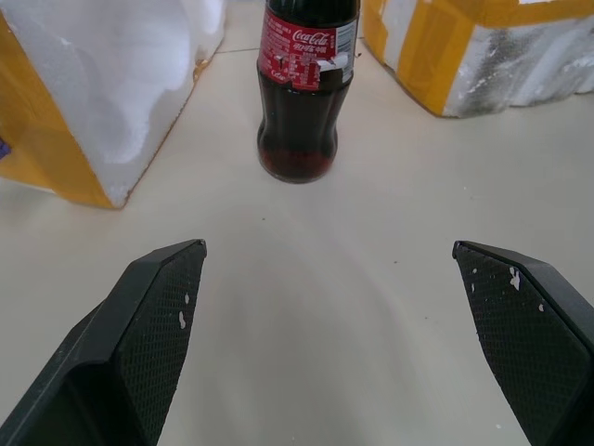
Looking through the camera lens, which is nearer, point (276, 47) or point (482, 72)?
point (276, 47)

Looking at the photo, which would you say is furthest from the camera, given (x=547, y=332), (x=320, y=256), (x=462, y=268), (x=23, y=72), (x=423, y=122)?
(x=423, y=122)

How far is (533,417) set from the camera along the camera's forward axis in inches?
2.75

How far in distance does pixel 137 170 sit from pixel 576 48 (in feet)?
1.153

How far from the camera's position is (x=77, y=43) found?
187 millimetres

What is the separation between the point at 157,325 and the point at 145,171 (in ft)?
0.696

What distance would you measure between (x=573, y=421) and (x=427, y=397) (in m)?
0.130

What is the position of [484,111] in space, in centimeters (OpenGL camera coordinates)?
(16.7, 10.0, -32.2)

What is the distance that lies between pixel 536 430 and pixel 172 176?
0.795ft

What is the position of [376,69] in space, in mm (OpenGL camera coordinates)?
(78, 153, -357)

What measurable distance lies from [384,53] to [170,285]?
331 millimetres

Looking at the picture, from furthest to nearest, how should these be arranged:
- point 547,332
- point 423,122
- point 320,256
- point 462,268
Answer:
point 423,122 → point 320,256 → point 462,268 → point 547,332

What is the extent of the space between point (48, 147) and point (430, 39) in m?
0.272

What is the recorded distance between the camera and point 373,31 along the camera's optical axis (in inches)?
13.55

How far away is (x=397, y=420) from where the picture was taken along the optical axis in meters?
0.173

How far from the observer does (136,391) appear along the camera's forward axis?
0.062 metres

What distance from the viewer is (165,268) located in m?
0.077

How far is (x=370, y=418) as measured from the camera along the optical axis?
17.3cm

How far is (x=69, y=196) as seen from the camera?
234mm

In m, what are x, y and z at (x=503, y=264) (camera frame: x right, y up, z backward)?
(0.045, -0.009, -0.080)

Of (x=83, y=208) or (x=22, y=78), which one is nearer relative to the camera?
(x=22, y=78)

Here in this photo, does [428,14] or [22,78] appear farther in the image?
[428,14]

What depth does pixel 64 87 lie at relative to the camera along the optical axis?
177 mm
